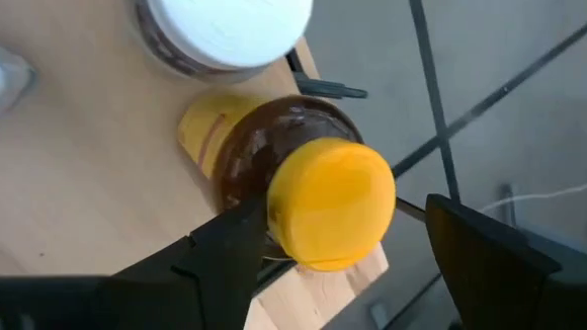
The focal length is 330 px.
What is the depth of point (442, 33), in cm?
159.1
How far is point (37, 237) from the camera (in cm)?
18.3
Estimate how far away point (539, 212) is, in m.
2.551
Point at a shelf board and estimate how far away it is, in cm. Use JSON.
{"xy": [90, 168], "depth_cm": 18.9}
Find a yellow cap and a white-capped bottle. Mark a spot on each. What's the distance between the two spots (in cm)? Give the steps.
Yellow cap: pixel (333, 204), depth ≈ 11.4 cm
White-capped bottle: pixel (226, 11), depth ≈ 9.7 cm
Gap across the image ≈ 6.9 cm
Depth gap = 11.4 - 9.7 = 1.7 cm
Total distance = √(gap across the image² + depth gap²) = √(6.9² + 1.7²) = 7.1 cm
